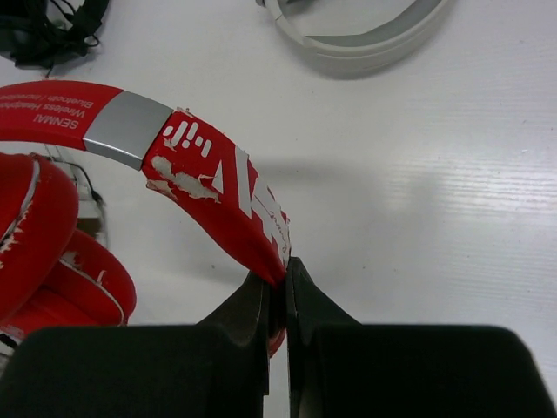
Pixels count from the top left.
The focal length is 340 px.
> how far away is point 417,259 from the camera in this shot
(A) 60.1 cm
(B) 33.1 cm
(B) 33.1 cm
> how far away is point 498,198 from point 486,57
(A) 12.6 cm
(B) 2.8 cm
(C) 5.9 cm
(A) 12.6 cm
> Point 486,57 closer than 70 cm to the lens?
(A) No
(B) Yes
(B) Yes
